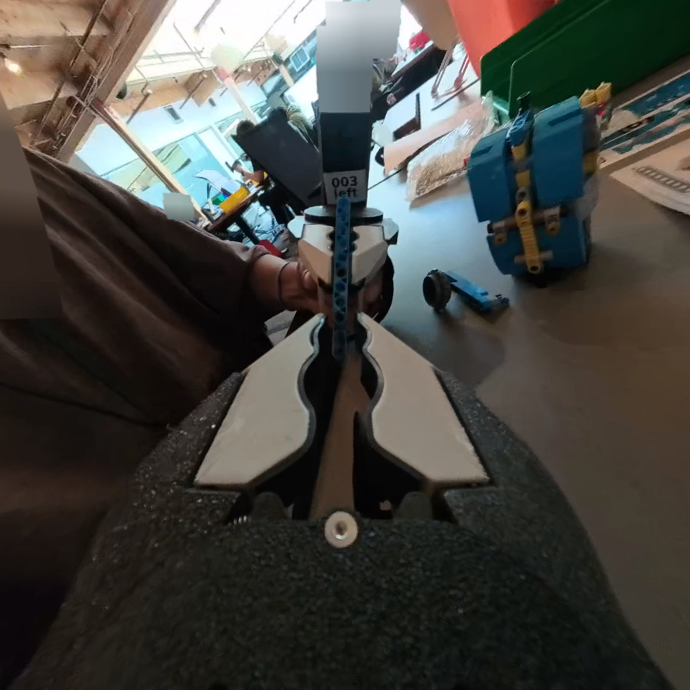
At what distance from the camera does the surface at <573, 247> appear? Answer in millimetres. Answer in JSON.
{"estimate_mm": 207}
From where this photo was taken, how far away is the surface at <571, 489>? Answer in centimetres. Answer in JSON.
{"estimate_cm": 14.9}
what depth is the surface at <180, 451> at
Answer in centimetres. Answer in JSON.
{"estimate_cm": 7.0}
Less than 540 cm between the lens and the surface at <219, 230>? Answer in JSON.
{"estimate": true}
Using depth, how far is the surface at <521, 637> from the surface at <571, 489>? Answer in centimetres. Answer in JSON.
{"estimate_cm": 14.7}
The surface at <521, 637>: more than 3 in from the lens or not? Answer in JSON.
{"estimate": false}
